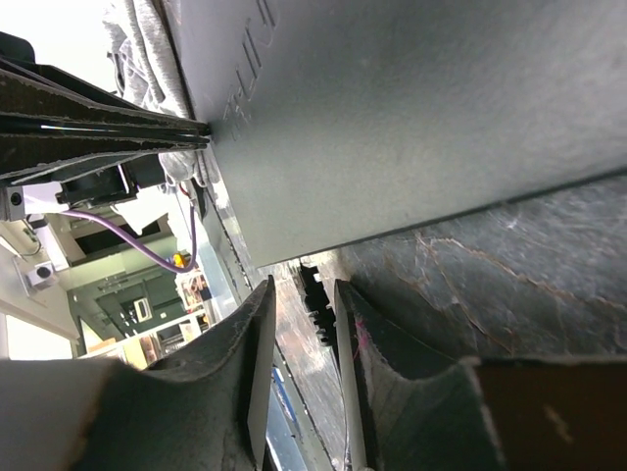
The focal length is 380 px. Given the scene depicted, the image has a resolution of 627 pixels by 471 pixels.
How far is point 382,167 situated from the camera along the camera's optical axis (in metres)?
0.06

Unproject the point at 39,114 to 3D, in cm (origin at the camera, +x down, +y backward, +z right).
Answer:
(-4.1, -12.6, -9.0)

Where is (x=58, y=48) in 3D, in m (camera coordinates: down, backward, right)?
(-0.309, -0.624, -0.417)

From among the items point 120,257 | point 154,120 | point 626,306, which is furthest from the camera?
point 120,257

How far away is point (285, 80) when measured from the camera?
78 millimetres

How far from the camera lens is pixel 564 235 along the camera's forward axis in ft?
0.20

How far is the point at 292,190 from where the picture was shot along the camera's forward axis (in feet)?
0.31

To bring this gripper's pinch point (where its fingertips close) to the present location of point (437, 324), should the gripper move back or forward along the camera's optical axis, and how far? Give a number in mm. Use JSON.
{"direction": "back", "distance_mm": 48}

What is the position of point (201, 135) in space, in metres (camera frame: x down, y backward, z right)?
(-0.043, -0.164, -0.047)

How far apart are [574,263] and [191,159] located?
35.0cm

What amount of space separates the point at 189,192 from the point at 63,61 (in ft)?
1.25

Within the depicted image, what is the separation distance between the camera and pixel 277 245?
12.5cm

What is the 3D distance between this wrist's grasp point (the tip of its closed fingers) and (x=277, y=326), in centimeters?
16.7

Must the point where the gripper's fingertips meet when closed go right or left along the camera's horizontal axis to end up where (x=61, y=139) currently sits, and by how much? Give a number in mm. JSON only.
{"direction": "left", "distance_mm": 85}

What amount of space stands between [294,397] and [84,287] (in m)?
5.50

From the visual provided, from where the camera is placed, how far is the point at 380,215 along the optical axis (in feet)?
0.20

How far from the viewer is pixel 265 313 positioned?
0.11 meters

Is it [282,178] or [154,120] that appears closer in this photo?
[282,178]

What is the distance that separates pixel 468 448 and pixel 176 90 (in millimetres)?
351

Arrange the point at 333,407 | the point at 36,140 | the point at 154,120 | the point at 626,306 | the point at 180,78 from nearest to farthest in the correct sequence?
the point at 626,306
the point at 36,140
the point at 154,120
the point at 333,407
the point at 180,78

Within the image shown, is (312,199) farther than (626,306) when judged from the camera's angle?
Yes

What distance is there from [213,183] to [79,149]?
0.23 m

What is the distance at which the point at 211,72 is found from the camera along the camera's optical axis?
0.13 meters

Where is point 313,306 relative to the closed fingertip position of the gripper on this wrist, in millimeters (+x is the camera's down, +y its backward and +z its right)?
(5, 6, 3)

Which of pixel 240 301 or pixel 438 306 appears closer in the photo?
pixel 438 306

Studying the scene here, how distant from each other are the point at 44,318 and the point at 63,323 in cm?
13.8

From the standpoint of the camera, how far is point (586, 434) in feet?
0.10
